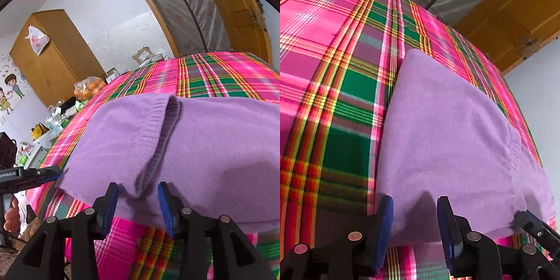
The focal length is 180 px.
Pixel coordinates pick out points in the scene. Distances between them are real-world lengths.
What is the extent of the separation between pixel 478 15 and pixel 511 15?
1.517 ft

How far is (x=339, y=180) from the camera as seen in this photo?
0.122 meters

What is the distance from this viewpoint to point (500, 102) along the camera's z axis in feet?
1.534

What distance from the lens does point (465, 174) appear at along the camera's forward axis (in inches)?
7.05

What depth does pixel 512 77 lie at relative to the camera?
1312mm

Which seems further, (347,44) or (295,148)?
(347,44)

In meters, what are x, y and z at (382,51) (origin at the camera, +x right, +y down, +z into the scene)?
(-0.052, -0.125, 0.233)

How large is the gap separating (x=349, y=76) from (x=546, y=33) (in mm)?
1288

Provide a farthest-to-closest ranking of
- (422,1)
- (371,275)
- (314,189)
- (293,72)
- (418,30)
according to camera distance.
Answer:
1. (422,1)
2. (418,30)
3. (293,72)
4. (314,189)
5. (371,275)

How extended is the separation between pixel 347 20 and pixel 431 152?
23.8 centimetres

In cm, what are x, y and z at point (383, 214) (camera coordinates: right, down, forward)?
(-2.0, 4.0, 9.3)

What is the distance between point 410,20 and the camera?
0.368 m

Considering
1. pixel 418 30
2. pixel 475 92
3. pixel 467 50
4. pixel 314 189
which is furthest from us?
pixel 467 50

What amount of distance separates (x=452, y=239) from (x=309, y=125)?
0.419ft

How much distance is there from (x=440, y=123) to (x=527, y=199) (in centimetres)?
23.4

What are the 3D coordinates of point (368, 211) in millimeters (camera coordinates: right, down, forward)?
(-37, 52, 124)

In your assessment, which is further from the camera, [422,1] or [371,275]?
[422,1]

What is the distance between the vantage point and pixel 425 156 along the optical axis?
0.520ft

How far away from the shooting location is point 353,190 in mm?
125

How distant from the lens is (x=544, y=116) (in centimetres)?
104.0

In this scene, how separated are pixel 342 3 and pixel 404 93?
0.802 ft

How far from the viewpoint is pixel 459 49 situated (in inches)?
18.71

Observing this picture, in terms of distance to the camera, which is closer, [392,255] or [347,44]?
[392,255]
